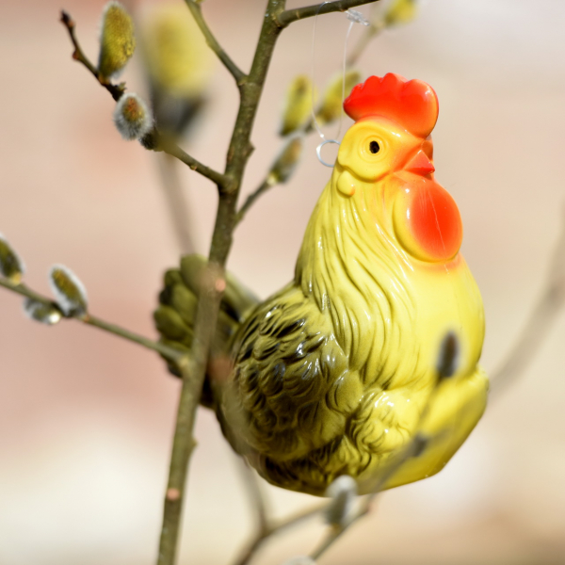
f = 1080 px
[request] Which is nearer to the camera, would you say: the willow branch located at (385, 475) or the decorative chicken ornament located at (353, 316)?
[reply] The closer one is the willow branch.
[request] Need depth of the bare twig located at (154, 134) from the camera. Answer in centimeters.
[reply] Roughly 18.1 cm from the viewpoint.
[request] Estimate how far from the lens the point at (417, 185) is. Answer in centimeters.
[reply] The camera is 20.3 cm from the point at (417, 185).
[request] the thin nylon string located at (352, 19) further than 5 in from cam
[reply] yes
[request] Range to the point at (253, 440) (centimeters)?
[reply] About 21.7 cm.
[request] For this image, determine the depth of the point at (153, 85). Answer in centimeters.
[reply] Its depth is about 18.6 cm.
